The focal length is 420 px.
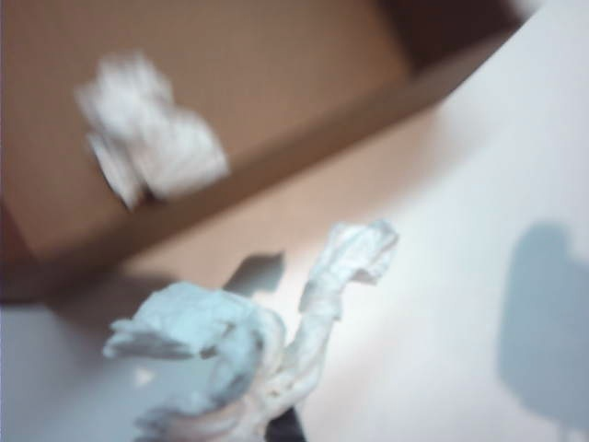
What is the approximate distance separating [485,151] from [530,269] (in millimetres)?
62

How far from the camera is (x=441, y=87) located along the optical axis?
0.172 meters

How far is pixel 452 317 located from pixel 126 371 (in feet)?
0.472

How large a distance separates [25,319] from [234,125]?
0.115m

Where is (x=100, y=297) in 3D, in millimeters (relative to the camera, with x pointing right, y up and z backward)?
(-82, -31, -170)

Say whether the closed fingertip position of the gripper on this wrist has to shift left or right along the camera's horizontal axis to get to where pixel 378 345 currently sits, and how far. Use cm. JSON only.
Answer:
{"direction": "right", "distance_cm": 4.4}

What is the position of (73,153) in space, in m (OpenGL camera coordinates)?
(-0.095, 0.028, -0.174)

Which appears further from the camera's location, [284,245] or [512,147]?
[512,147]

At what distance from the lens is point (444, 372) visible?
0.191 m

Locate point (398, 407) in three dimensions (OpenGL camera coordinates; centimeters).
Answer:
(4.2, -8.2, -18.5)

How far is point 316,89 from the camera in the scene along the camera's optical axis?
0.647 feet

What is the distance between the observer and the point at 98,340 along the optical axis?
0.168 m

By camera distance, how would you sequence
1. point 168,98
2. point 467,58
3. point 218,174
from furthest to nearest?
point 168,98, point 467,58, point 218,174

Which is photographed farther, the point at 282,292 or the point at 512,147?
the point at 512,147

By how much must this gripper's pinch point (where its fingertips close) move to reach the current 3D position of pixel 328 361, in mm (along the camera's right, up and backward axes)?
(21, -23, -88)

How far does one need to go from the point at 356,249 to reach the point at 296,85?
4.21 inches

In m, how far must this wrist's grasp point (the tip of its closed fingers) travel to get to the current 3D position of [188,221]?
0.077

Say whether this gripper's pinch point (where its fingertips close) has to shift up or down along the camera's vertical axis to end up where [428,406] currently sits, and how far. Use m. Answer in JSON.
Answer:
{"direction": "down", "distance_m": 0.044}

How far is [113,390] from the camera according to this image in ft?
0.546

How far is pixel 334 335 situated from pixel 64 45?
171mm

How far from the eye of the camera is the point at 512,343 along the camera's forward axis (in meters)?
0.199

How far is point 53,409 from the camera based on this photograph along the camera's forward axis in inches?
6.37

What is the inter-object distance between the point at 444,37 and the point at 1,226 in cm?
19.3

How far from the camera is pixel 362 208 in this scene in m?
0.196

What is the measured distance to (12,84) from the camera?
173mm

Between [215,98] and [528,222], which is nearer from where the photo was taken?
[215,98]

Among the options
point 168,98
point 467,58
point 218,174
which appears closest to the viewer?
point 218,174
